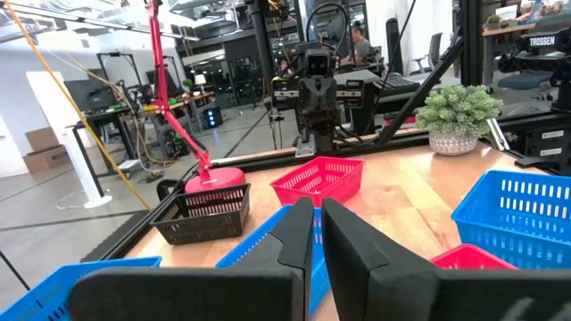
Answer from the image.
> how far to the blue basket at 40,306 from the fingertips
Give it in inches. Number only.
16.2
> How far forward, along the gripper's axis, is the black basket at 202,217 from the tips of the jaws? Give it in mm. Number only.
306
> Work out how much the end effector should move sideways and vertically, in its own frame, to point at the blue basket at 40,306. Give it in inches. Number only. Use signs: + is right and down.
-12.0, 8.7
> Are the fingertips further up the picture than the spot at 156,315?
yes
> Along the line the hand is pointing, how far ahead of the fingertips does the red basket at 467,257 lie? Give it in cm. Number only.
12.4
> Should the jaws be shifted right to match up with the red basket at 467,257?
yes
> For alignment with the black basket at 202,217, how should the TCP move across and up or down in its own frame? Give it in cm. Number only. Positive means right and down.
-14.6, 18.2
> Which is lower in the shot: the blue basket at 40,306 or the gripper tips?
the blue basket at 40,306
